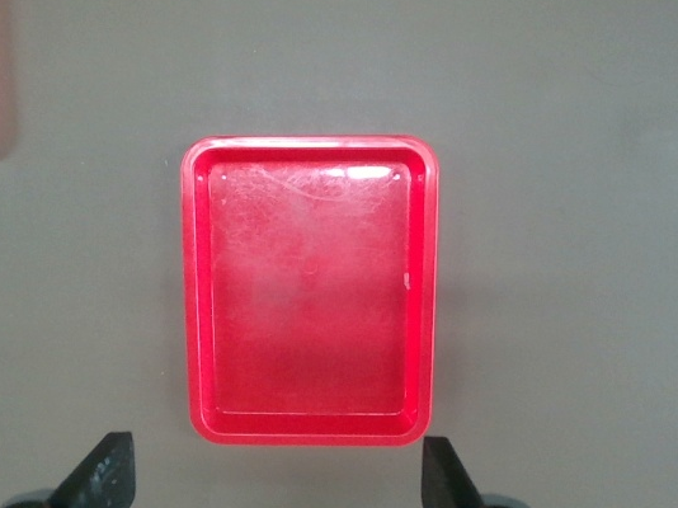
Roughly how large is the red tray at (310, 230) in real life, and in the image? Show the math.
Real span ≈ 33.0 cm
Edge pixels: (309, 137), (309, 443)
Span in the image = 443 - 137 = 306 px
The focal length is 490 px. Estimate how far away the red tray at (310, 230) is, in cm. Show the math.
Distance from the camera = focal length · real span / span in the image = 490 · 33.0 / 306 = 52.8 cm
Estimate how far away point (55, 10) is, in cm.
51.6
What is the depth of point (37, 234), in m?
0.548
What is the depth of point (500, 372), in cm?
55.6
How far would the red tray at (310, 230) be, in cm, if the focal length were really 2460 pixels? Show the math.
Distance from the camera = focal length · real span / span in the image = 2460 · 33.0 / 306 = 265.3 cm
